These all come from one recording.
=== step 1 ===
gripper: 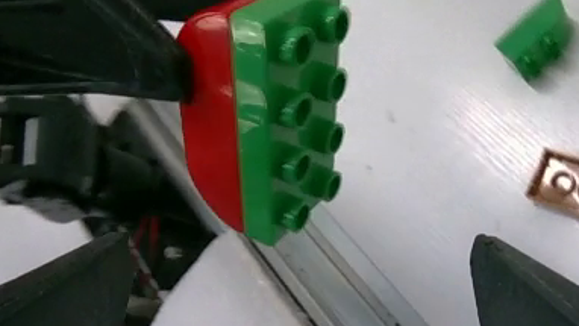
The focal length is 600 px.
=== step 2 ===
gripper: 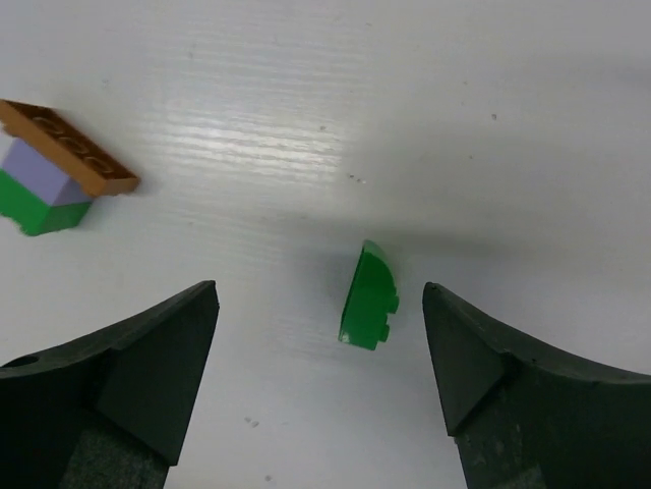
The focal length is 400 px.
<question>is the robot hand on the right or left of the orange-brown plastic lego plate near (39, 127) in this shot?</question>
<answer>Right</answer>
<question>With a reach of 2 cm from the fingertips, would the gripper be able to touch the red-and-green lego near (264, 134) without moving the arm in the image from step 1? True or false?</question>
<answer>False</answer>
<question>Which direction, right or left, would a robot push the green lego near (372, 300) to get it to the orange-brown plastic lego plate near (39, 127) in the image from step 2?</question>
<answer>Left</answer>
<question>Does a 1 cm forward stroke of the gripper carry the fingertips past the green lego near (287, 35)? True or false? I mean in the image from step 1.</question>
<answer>False</answer>
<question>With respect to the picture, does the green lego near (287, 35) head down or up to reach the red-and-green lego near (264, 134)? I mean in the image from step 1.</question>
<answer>Down</answer>
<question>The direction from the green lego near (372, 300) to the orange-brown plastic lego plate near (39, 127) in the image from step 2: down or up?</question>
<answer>Up</answer>
